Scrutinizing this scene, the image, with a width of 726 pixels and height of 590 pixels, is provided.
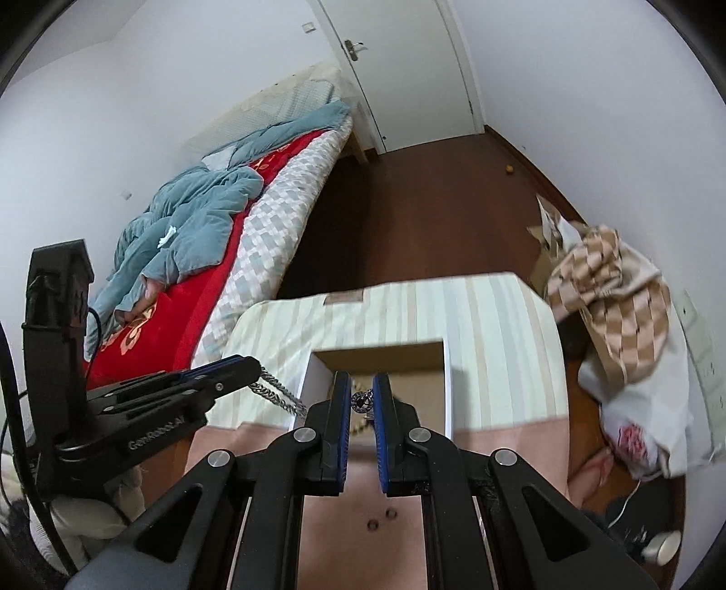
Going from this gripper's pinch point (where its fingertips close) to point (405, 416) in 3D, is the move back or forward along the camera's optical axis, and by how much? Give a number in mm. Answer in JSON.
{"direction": "back", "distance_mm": 40}

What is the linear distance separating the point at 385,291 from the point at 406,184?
1.381m

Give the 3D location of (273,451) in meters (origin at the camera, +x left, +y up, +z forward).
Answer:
(0.024, -0.040, 0.068)

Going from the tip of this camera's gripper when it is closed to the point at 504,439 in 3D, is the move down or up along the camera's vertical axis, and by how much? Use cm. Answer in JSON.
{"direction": "down", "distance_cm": 11.6}

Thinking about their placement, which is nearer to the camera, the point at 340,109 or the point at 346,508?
the point at 346,508

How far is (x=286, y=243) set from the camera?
29.89 inches

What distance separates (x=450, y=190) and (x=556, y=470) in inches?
58.92

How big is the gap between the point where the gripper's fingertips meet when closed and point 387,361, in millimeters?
232

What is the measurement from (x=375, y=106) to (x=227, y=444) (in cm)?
227.7

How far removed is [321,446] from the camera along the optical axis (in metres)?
0.075

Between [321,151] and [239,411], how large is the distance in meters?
1.204

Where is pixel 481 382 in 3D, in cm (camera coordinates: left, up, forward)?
(-15.3, -9.4, 32.4)

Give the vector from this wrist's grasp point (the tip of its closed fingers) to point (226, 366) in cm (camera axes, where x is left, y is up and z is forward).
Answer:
(8.9, -0.2, 3.6)

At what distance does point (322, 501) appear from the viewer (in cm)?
29.2

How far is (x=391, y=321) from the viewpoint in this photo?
43.4 cm

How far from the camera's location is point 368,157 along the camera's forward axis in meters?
2.121

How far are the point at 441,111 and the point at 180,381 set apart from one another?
7.772 ft

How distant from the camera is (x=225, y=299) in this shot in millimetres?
608

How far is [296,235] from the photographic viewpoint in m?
0.802

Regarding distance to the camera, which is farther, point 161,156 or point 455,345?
point 161,156

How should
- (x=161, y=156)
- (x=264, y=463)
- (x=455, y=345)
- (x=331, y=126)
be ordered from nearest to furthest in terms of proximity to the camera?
(x=264, y=463) < (x=455, y=345) < (x=331, y=126) < (x=161, y=156)

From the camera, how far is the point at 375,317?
0.448 m

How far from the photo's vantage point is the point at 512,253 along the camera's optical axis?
1.007m

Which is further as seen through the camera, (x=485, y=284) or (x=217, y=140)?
(x=217, y=140)

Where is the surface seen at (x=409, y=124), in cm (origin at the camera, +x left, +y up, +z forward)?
(-39.2, 147.0, 186.2)

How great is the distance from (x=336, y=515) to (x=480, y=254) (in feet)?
3.474

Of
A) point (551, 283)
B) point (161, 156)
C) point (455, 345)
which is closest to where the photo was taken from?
point (455, 345)
